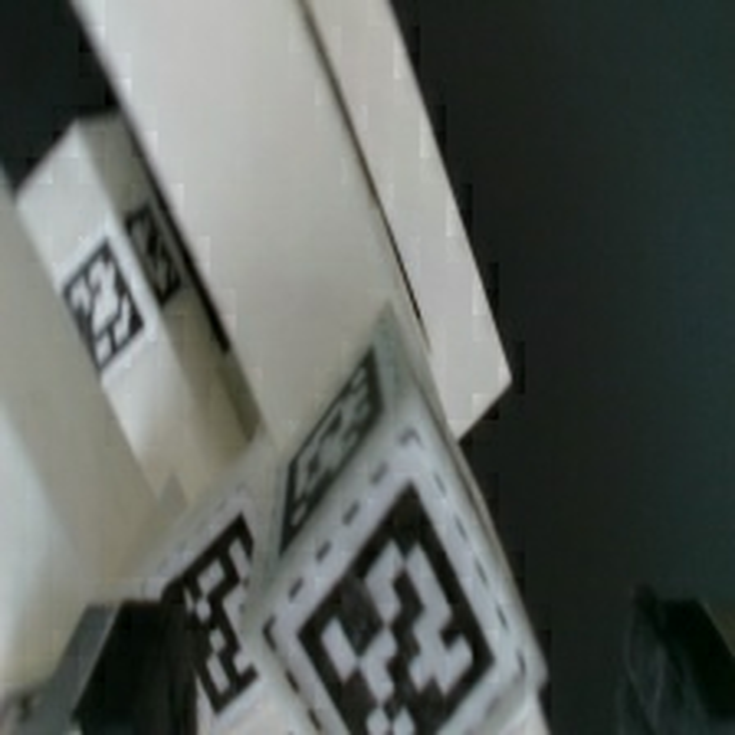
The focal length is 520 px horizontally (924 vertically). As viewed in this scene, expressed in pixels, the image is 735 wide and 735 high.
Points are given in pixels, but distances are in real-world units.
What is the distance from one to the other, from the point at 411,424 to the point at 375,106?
0.11 metres

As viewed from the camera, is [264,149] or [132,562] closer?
[264,149]

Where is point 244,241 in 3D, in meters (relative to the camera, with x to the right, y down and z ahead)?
(-0.024, -0.013, 0.098)

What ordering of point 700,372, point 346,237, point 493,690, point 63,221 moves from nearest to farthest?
point 493,690
point 346,237
point 63,221
point 700,372

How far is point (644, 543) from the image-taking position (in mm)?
215

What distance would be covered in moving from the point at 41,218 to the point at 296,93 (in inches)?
4.39

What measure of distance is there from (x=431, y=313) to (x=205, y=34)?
103 millimetres

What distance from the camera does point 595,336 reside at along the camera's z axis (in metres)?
0.20

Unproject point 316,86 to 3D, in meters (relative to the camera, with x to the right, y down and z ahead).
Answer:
(-0.010, -0.028, 0.094)

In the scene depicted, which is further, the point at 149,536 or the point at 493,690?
the point at 149,536

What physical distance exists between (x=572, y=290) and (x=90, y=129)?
17.0 cm

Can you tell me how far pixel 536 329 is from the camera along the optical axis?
0.20 meters

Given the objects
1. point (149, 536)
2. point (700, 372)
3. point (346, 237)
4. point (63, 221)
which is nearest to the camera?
point (346, 237)

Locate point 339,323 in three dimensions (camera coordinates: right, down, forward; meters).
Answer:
(-0.007, -0.004, 0.101)

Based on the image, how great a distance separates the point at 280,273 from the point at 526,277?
0.12m

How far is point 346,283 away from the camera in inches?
3.94

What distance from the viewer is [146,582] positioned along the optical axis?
0.11 meters

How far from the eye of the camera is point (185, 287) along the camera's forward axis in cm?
19.1

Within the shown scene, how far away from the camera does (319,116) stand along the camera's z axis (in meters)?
0.10

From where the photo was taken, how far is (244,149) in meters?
0.10

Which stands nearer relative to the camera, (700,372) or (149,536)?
(149,536)

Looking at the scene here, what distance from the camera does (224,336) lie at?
0.675ft

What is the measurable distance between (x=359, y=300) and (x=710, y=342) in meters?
0.17
